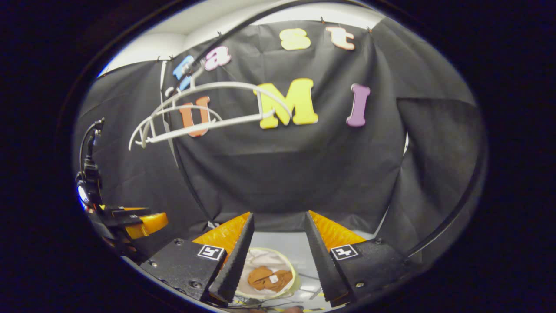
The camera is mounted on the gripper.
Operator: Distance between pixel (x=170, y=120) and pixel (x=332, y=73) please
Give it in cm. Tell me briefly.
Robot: Roughly 115.6 cm in a straight line.
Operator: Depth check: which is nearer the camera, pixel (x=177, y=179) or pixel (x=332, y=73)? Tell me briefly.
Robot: Looks like pixel (x=332, y=73).
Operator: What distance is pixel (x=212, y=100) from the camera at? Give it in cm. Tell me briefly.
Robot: It's roughly 73.7 cm from the lens.
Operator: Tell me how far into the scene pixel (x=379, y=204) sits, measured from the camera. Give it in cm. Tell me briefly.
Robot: I'd estimate 89.4 cm.
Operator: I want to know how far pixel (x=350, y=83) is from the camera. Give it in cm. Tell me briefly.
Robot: Around 64.0 cm.
